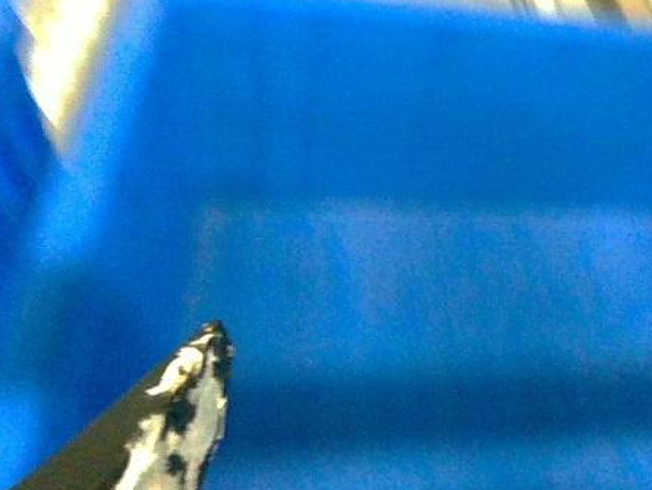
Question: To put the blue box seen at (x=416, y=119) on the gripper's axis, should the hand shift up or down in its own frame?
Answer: down

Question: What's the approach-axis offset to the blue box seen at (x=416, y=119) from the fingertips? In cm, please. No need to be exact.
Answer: 24

